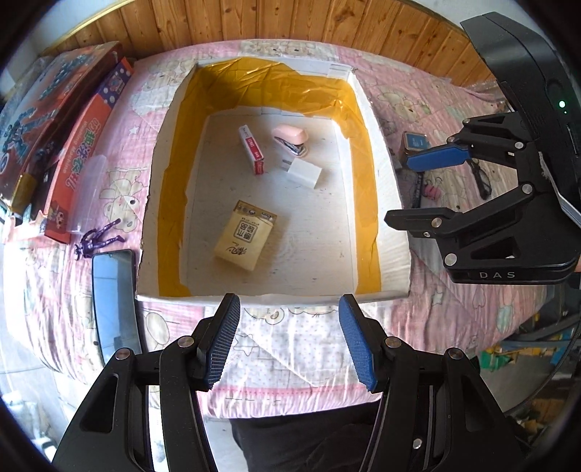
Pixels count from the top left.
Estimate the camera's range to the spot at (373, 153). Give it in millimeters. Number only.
215
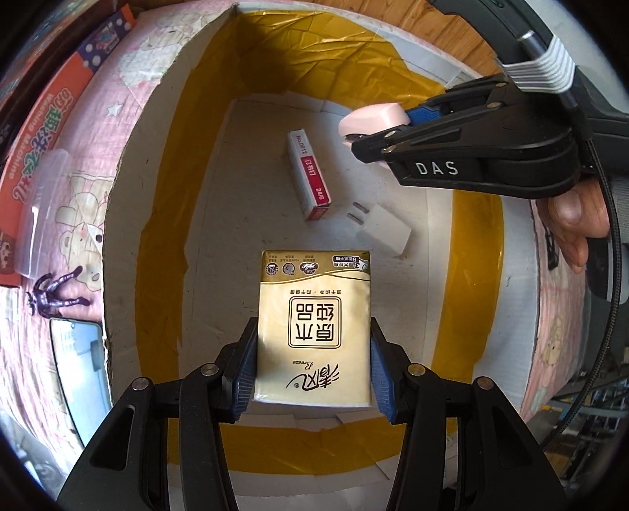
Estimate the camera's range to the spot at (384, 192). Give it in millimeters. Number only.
218
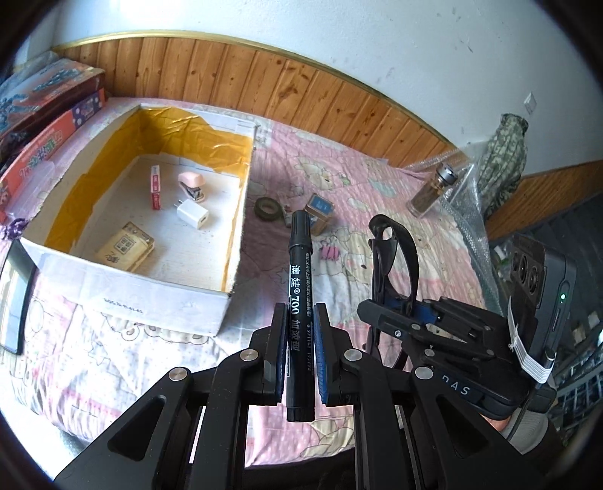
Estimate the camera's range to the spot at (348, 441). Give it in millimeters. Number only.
214
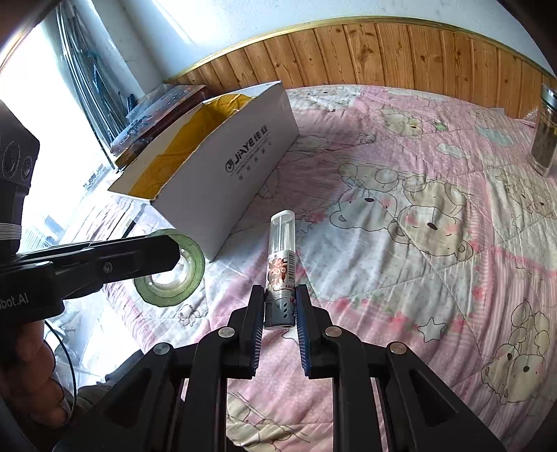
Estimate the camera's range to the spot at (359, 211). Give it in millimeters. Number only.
240
